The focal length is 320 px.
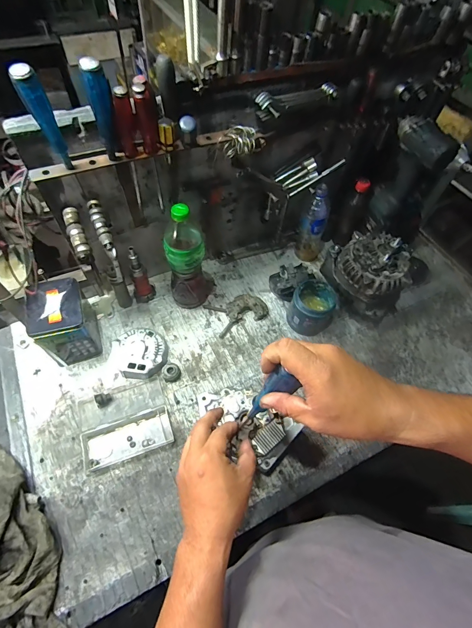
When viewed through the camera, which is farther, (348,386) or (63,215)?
(63,215)

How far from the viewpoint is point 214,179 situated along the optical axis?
64.9 cm

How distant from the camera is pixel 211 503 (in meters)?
0.376

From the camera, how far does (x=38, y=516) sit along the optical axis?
0.508m

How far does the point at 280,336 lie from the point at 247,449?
35.2 centimetres

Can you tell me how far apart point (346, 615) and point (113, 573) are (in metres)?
0.407

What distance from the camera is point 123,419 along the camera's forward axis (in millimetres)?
620

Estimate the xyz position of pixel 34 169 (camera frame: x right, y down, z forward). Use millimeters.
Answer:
(-295, -213, 470)

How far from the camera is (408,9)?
1.832 ft

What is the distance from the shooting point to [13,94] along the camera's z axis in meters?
2.099

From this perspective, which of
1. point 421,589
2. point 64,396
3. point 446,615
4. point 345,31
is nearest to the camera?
point 446,615

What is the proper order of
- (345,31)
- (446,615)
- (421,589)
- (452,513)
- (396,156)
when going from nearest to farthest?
1. (446,615)
2. (421,589)
3. (345,31)
4. (396,156)
5. (452,513)

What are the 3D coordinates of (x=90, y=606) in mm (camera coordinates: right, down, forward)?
(-221, 443, 485)

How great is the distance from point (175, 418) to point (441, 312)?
715 millimetres

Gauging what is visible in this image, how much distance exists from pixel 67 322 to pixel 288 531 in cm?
51.7

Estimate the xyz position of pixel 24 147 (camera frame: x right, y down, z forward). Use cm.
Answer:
(-29.8, -23.6, 45.1)

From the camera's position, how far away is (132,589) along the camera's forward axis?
1.629 feet

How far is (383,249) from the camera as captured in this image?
2.201 feet

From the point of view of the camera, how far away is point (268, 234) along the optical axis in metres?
0.880

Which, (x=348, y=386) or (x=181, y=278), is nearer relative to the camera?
(x=348, y=386)

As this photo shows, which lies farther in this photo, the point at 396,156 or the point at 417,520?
the point at 417,520

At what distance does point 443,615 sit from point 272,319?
588 mm

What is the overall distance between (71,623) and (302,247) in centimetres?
85.6
